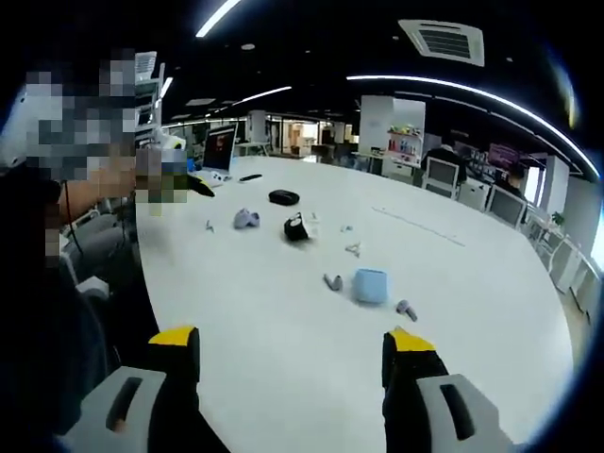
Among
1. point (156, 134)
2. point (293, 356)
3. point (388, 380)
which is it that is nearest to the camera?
point (388, 380)

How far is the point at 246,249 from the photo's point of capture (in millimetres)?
339

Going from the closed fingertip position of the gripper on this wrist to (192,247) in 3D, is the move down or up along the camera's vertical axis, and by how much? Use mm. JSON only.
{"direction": "up", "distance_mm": 40}

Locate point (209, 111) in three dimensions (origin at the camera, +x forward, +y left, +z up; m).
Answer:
(4.946, 2.670, 4.038)

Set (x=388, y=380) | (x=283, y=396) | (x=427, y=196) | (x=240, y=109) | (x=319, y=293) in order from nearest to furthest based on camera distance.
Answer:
1. (x=388, y=380)
2. (x=283, y=396)
3. (x=319, y=293)
4. (x=427, y=196)
5. (x=240, y=109)

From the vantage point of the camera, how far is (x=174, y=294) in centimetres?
23.2

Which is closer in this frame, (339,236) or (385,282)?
(385,282)

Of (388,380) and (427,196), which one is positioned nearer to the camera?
(388,380)

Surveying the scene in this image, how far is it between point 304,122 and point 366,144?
2.10 m

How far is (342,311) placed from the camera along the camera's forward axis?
224 millimetres

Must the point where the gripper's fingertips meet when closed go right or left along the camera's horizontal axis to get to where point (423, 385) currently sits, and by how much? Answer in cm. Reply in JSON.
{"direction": "right", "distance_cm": 3.9}

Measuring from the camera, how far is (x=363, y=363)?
0.528 ft

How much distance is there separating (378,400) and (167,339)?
0.17 meters

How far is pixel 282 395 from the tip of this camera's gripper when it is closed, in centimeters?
8.4

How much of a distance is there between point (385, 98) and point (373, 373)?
18.810ft

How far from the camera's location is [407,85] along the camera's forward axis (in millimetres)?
3005

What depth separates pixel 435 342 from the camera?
0.17 meters

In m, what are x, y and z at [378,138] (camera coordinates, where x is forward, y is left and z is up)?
(4.316, -2.169, 2.602)

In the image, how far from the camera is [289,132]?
5528mm

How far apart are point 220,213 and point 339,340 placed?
0.41 metres

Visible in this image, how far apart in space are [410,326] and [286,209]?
15.43 inches

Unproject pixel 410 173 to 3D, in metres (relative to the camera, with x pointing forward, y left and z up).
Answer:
(2.406, -1.662, 0.954)

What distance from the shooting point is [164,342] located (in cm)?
7.5

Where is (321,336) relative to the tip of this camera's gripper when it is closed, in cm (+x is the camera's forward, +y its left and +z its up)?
(6.6, -1.7, -4.8)

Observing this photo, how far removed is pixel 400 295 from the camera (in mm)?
242

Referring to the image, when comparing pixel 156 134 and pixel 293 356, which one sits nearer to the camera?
pixel 293 356

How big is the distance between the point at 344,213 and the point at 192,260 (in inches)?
14.68
